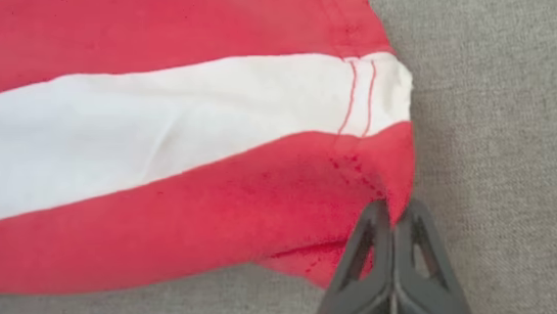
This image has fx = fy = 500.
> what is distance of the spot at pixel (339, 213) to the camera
0.150 m
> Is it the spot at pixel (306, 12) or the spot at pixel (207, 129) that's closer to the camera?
The spot at pixel (207, 129)
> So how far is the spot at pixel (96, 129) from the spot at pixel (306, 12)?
0.085 m
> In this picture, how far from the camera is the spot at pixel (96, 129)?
0.179 m
